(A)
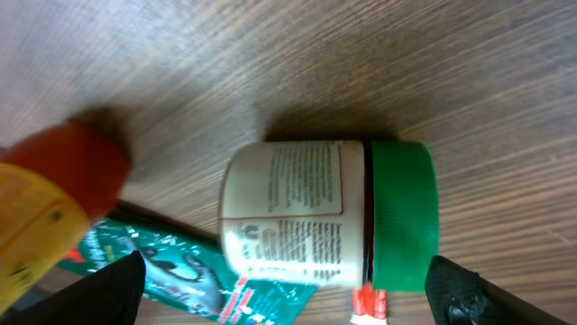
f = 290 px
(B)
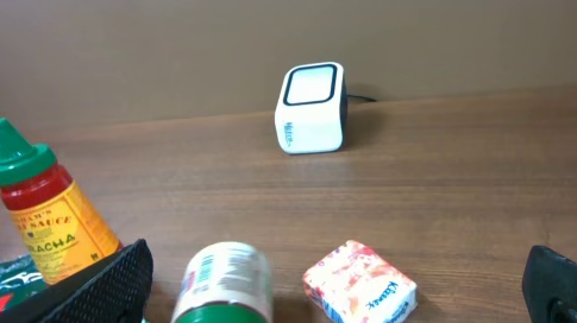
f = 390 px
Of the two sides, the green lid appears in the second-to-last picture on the right.
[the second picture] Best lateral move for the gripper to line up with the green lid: left.
